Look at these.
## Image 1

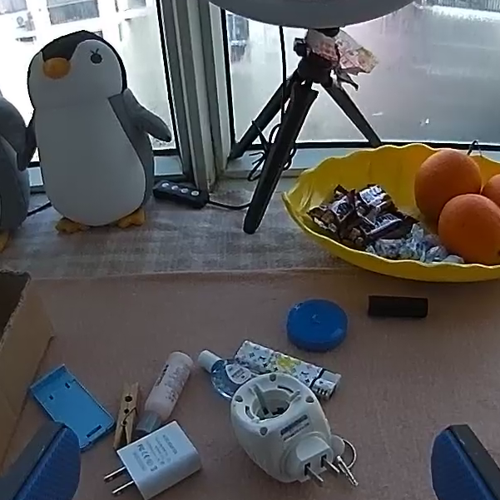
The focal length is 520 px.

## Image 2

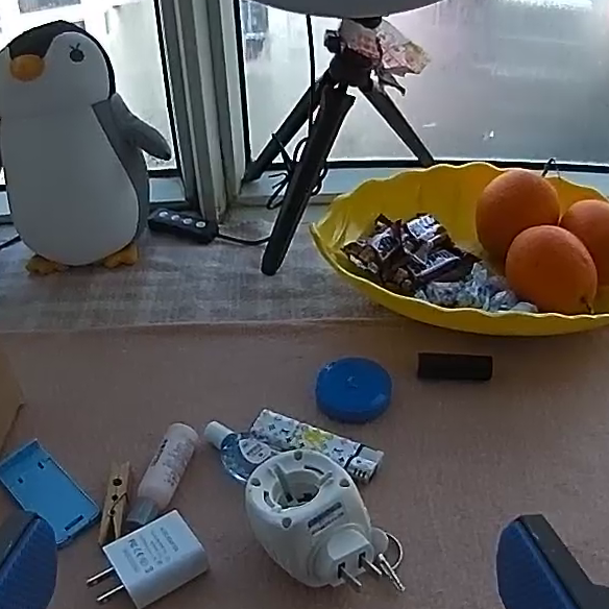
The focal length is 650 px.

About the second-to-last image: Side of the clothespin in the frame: left.
